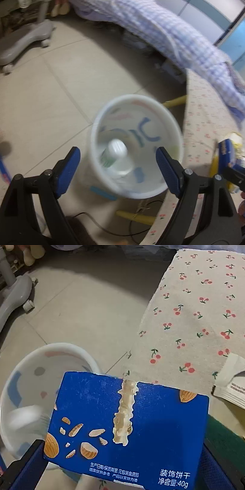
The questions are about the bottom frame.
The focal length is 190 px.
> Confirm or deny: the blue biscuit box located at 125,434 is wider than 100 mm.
no
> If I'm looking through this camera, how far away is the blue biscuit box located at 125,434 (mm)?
94
